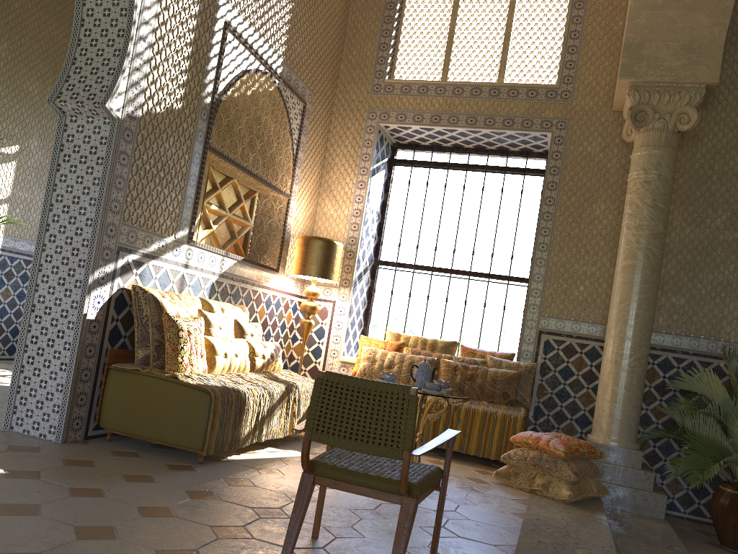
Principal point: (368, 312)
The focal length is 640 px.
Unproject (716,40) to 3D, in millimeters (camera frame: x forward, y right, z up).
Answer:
(8171, 4443, 3479)

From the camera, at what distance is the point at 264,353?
800 centimetres

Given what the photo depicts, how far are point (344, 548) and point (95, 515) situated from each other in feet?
5.43

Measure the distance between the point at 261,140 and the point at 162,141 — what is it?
2.19 meters

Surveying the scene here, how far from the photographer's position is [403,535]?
361 centimetres

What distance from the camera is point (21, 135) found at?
1106 cm

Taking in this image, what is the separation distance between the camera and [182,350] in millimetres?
6330

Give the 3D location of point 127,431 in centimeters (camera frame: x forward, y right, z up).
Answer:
(618, -234, -115)

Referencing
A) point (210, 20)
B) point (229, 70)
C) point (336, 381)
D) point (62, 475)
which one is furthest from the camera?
point (229, 70)

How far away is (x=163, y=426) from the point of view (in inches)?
239

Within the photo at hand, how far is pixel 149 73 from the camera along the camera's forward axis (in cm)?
641

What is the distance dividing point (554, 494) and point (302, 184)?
6.02 m

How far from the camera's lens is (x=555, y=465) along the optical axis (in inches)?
279

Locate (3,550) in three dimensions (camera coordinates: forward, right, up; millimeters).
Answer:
(3432, -1963, -1279)

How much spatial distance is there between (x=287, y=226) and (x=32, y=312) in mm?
4430

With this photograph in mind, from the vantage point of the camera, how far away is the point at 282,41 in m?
8.91

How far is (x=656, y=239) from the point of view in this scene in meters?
8.42

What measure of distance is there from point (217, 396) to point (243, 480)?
2.73ft

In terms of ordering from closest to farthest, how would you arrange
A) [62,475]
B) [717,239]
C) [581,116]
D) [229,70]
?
[62,475]
[229,70]
[717,239]
[581,116]

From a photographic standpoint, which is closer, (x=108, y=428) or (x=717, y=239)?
(x=108, y=428)

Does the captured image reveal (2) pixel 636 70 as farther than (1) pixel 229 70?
Yes

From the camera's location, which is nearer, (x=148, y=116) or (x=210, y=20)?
(x=148, y=116)

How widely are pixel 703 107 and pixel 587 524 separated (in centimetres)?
624
